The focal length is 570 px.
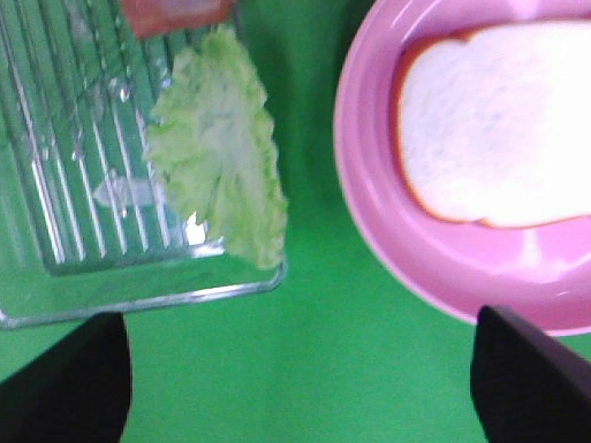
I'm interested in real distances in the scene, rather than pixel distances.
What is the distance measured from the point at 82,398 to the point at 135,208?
206 mm

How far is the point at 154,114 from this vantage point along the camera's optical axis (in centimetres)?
28.5

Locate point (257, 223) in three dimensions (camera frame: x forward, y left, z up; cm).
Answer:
(25.8, 1.7, -0.1)

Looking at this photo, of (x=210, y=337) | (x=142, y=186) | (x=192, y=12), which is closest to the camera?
(x=192, y=12)

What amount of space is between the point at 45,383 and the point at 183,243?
8.41 inches

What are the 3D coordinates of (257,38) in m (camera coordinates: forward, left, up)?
(0.280, 0.019, 0.091)

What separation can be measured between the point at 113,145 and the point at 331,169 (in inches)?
4.40

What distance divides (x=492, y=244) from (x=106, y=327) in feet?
0.767

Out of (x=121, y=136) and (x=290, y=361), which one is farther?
(x=290, y=361)

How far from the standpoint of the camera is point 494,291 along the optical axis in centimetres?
29.7

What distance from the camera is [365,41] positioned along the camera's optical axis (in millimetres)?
257

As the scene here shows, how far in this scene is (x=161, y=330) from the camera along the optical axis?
0.313 meters

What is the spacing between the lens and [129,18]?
0.893 feet

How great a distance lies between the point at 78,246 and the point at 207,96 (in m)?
0.105

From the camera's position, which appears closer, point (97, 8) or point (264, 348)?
point (97, 8)

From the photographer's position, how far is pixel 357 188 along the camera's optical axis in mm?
274

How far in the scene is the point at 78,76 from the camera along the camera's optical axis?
0.281 metres

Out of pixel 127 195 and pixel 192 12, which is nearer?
pixel 192 12

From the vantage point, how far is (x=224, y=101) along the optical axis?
27.1cm

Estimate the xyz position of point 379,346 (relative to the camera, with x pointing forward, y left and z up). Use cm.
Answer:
(31.9, -4.7, -7.0)

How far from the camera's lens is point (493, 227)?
0.281 metres

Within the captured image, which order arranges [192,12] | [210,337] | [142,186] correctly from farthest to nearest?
[210,337] > [142,186] > [192,12]

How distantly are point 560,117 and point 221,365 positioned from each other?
21.5 centimetres
